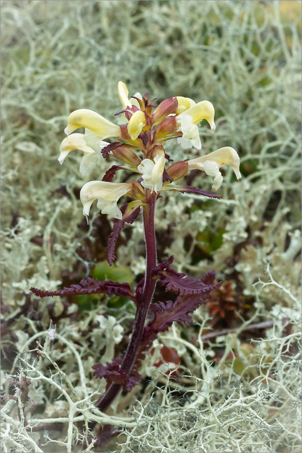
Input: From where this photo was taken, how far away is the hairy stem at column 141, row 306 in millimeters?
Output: Approximately 182 millimeters.
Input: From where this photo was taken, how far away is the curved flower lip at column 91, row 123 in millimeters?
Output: Approximately 172 millimeters.
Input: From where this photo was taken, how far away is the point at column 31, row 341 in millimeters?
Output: Approximately 212 millimeters.
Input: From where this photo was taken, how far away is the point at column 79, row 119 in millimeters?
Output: Approximately 172 millimeters.
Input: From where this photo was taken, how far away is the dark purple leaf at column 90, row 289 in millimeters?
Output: Approximately 174 millimeters.
